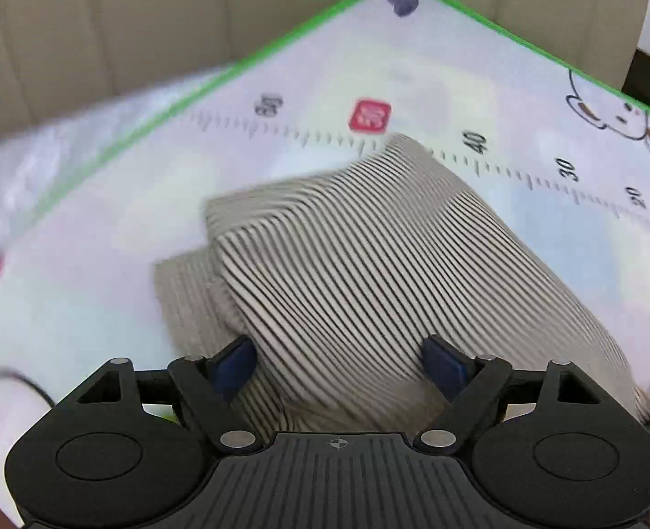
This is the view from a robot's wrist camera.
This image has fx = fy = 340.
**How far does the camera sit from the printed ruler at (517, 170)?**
About 25.5cm from the camera.

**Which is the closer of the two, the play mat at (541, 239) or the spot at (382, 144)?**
The play mat at (541, 239) is the nearer one.

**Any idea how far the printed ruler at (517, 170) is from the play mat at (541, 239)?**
Somewhere around 7.4cm.

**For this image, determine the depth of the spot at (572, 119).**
Looks like 31.1cm.

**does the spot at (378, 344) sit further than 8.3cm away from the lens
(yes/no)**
yes

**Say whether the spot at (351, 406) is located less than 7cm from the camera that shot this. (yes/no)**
no

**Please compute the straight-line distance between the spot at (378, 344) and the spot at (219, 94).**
The distance is about 31.0cm.

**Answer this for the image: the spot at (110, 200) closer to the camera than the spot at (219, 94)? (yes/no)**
yes

